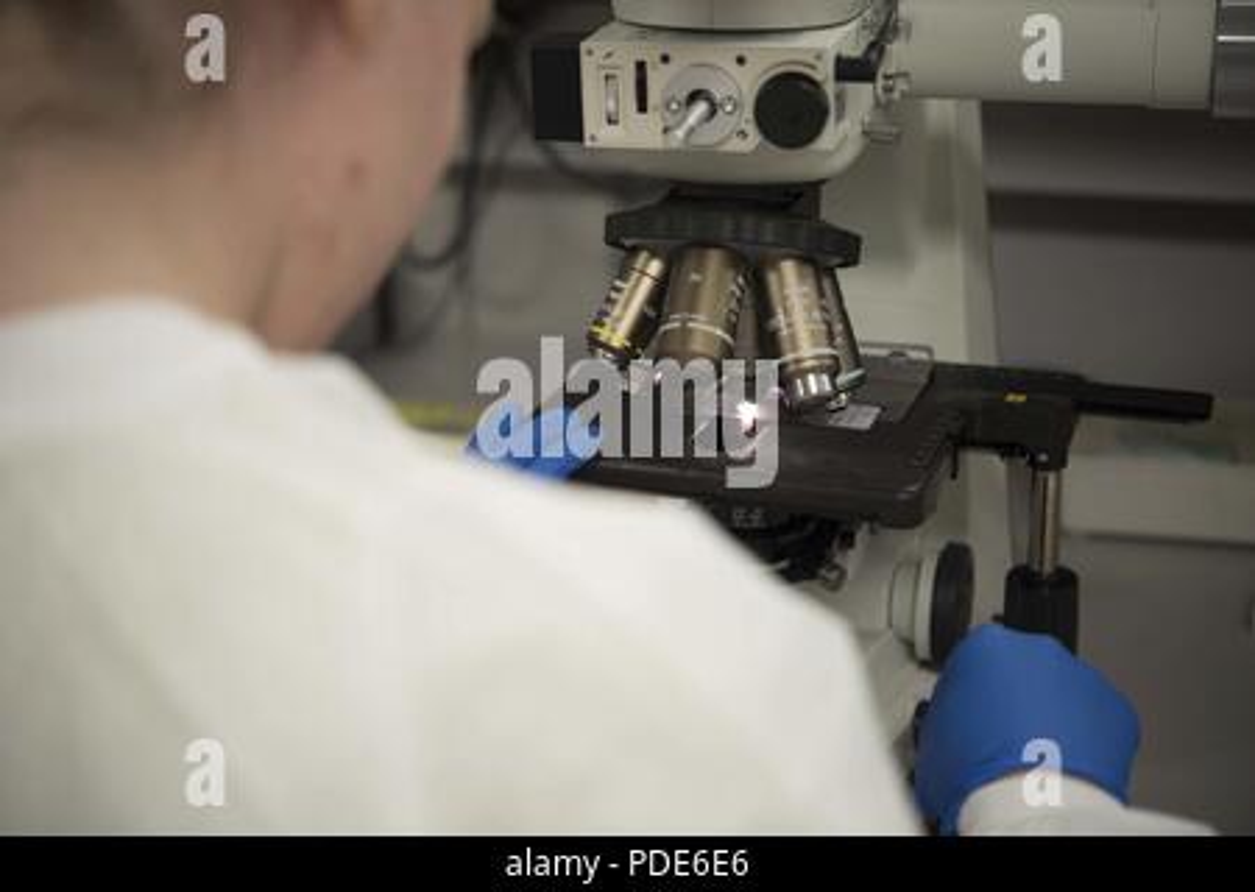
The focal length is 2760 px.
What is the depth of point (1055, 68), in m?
1.107
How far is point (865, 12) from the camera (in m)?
1.091
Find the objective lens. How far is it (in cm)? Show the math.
Position in the image: (801, 330)
Opposite edges: (782, 257), (815, 408)
Size in the image = √((815 - 782)² + (408 - 257)²) = 155 px
Actual size ≈ 6.1 cm
Depth = focal length · actual size / size in the image = 2760 · 6.1 / 155 = 108.6 cm
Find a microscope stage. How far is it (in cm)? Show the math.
Position in the image: (902, 439)
Opposite edges: (578, 478), (1208, 400)
Size in the image = √((1208 - 578)² + (478 - 400)²) = 635 px
Actual size ≈ 25.7 cm
Depth = focal length · actual size / size in the image = 2760 · 25.7 / 635 = 111.7 cm
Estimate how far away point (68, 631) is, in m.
0.719
